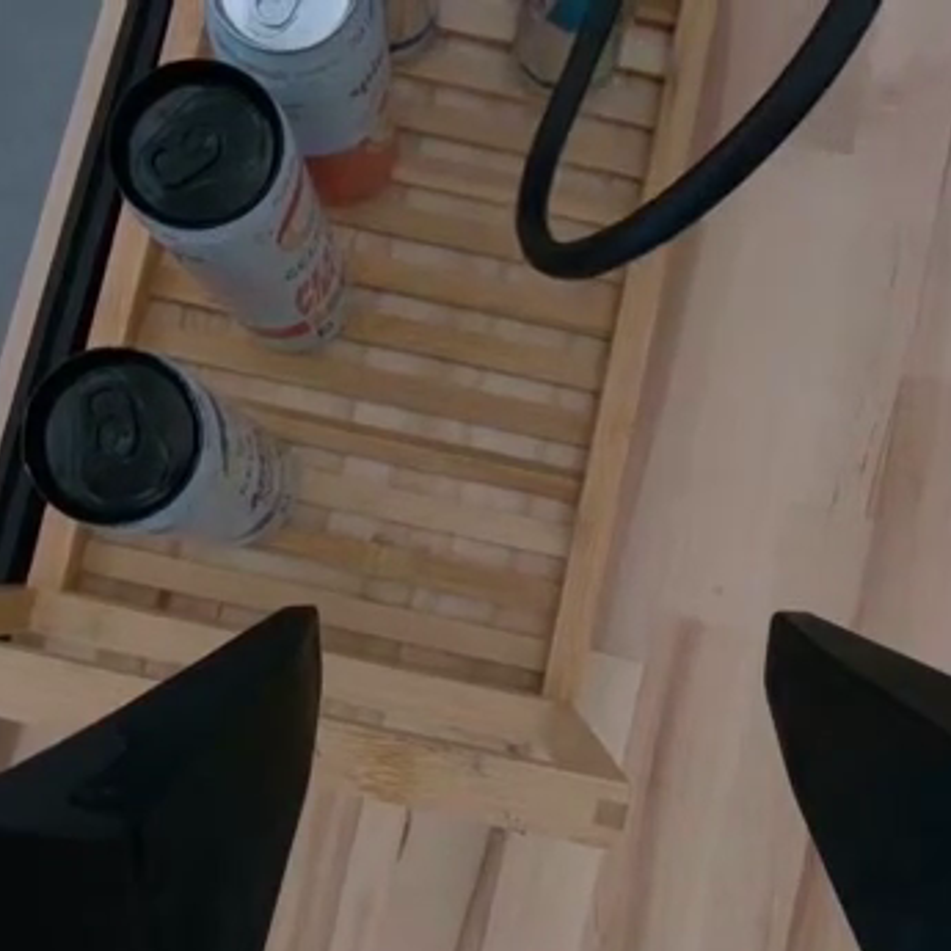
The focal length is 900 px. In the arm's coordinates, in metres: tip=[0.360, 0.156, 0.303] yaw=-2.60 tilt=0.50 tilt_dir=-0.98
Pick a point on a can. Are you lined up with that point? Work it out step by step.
Can: pixel (152, 464)
Going straight down, the gripper lands at: (528, 643)
Gap right in the picture ≈ -0.114 m
Gap up in the picture ≈ 0.053 m
Picture right, in the arm's axes = (cos(yaw), sin(yaw)) = (cos(-2.60), sin(-2.60)) = (-0.857, -0.516)
Picture up, in the arm's axes = (-sin(yaw), cos(yaw)) = (0.516, -0.857)
Move = gap right × picture right + gap up × picture up = -0.114 × (-0.857, -0.516) + 0.053 × (0.516, -0.857) = (0.125, 0.013) m
Target = tip + move = (0.360, 0.156) + (0.125, 0.013) = (0.485, 0.169) m
Distance to move = √(0.125² + 0.013²) = 0.126 m
Lined up (within 0.02 m)? 0.126 ≥ 0.02, so no
